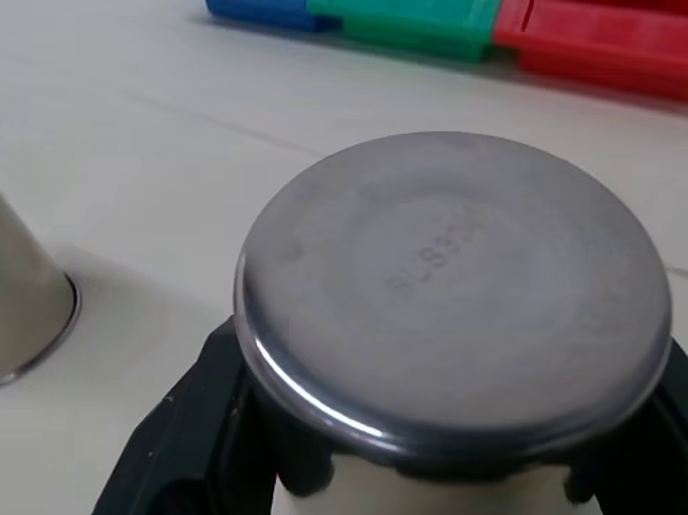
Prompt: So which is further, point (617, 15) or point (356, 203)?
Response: point (617, 15)

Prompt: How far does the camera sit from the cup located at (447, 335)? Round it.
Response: 6 centimetres

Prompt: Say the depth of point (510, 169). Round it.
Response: 7 centimetres

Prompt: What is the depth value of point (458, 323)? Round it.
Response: 6 centimetres

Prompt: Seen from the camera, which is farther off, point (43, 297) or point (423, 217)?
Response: point (43, 297)

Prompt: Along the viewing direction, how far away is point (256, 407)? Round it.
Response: 7 centimetres

